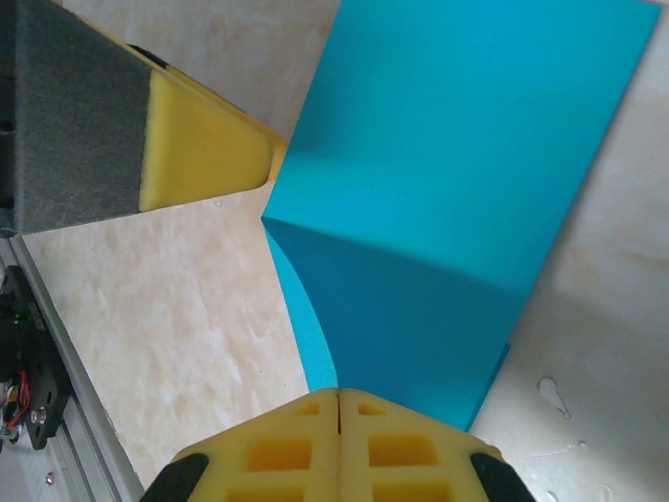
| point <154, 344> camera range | 25.3 cm |
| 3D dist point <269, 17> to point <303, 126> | 9.9 cm |
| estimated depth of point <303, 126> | 15.5 cm |
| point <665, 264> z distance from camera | 10.5 cm |
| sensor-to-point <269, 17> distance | 21.4 cm |
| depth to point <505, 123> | 12.4 cm |
